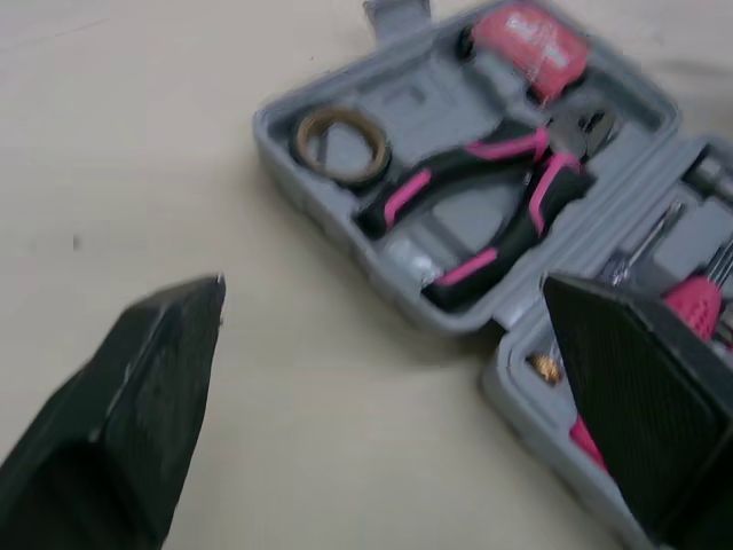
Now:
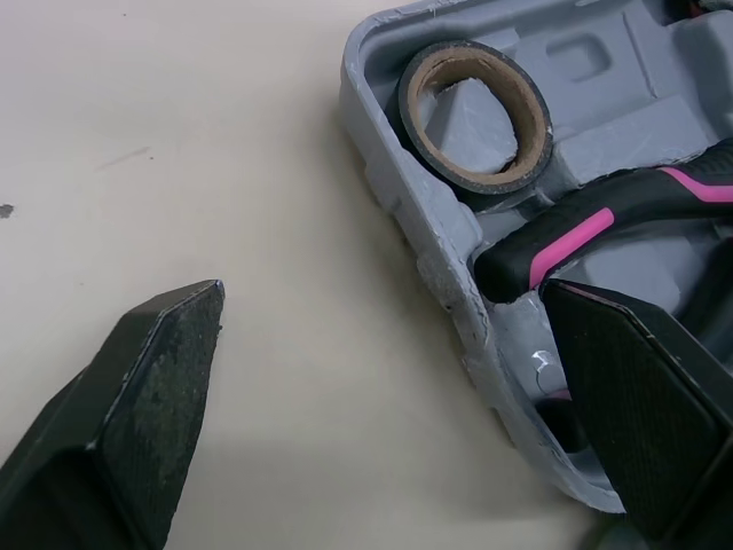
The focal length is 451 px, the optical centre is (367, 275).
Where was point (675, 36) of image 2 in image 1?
[463, 72]
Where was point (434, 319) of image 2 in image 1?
[346, 265]
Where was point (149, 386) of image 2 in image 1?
on the gripper
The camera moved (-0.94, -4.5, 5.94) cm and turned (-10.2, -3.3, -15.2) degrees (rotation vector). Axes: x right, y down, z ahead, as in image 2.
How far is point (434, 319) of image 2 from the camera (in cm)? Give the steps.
In image 1: (346, 265)
Lens distortion: small
With the camera's turn undone = (346, 265) rotated by (10.2, 3.3, 15.2) degrees = (386, 183)
Disparity in y = 183 - 319 = -136 px
Pixels from centre = 183 - 275 = -92 px
Depth = (focal length · move down - pixels from centre · move ahead) / disparity = (451 · (-4.5) - (-92) · 5.94) / (-136) = (-2029.5 - (-546.48)) / (-136) = -1483.02 / (-136) = 10.9 cm
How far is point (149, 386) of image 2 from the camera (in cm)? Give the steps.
In image 1: it moves with the camera, so can't triangulate
Estimated depth ≈ 6.4 cm
